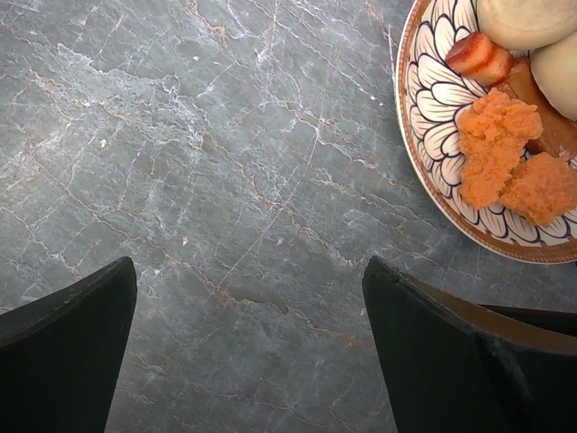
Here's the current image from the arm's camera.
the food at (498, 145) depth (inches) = 9
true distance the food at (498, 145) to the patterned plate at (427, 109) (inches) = 2
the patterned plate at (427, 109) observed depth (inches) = 10
